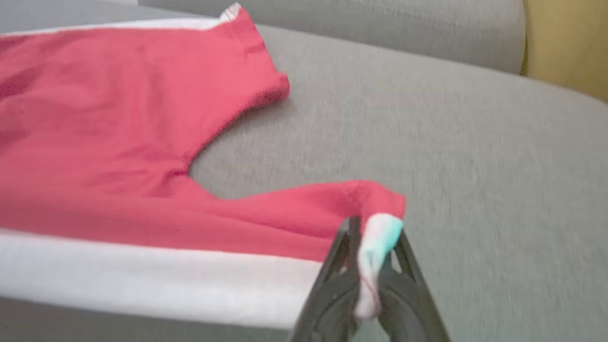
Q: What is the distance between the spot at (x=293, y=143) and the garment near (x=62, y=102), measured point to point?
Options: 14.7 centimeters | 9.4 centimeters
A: 14.7 centimeters
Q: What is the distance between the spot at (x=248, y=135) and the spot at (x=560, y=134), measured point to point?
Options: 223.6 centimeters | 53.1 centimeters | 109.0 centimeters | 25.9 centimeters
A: 25.9 centimeters
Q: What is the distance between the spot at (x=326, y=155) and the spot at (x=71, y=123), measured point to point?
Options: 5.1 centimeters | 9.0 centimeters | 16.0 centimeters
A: 16.0 centimeters
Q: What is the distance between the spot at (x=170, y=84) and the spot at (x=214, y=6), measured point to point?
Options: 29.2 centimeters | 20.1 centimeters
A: 29.2 centimeters
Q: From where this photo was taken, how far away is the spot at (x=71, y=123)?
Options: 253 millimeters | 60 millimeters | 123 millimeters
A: 253 millimeters
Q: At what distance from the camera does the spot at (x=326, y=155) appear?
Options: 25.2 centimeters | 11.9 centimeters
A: 25.2 centimeters
